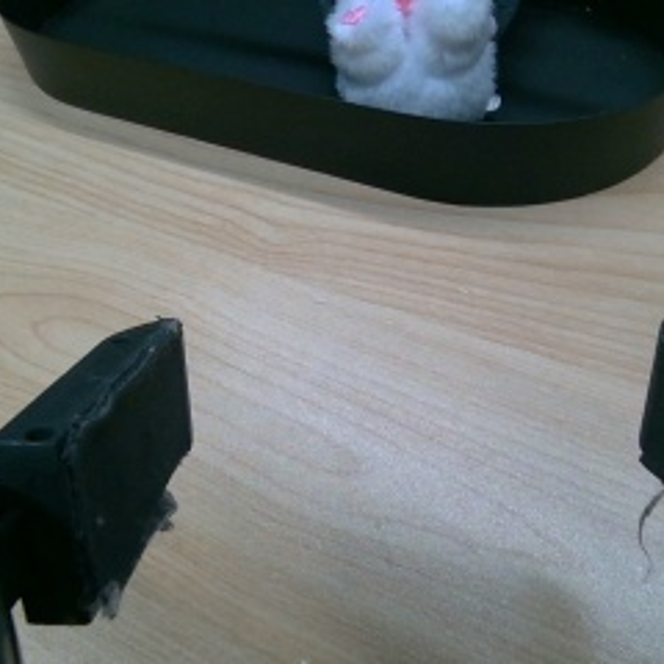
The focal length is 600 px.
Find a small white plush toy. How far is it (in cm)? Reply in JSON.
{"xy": [410, 45], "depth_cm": 17.8}
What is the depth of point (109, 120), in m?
0.237
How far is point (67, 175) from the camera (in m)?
0.216
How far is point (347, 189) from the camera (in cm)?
20.2
